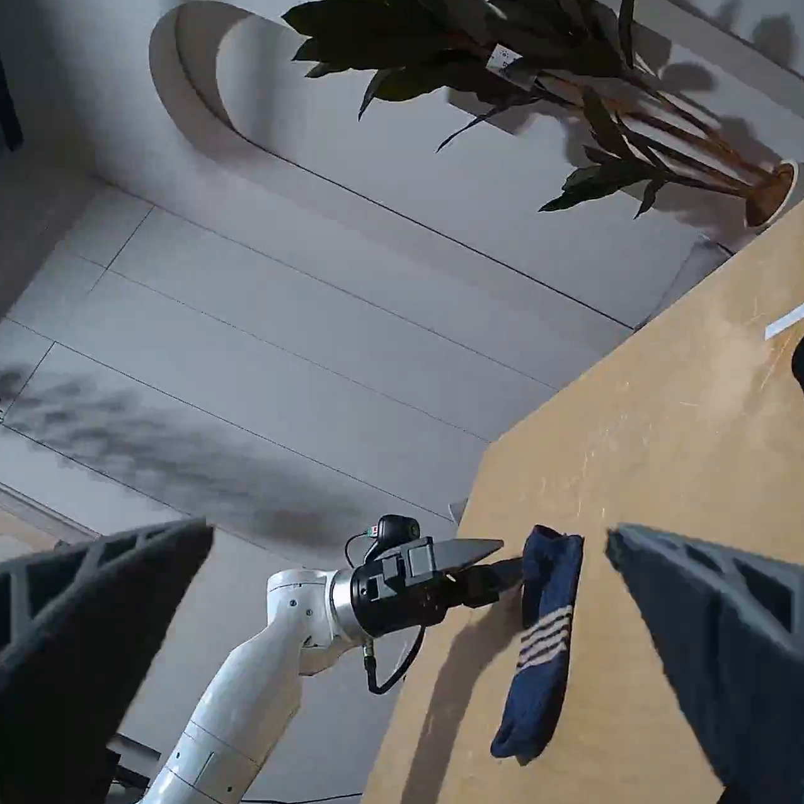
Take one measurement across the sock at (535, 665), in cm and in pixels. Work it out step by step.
True size ≈ 18.4 cm
Opposite edges: (520, 760), (558, 534)
Apparent size = √((558 - 520)² + (760 - 534)²) = 229 px
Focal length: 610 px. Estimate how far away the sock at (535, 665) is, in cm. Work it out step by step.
Distance = focal length × true size / apparent size = 610 × 18.4 / 229 = 49.0 cm
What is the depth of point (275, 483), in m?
2.482
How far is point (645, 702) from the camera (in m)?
0.344
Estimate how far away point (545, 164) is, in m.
2.116
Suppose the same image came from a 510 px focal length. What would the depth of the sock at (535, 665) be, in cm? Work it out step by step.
Distance = focal length × true size / apparent size = 510 × 18.4 / 229 = 41.0 cm
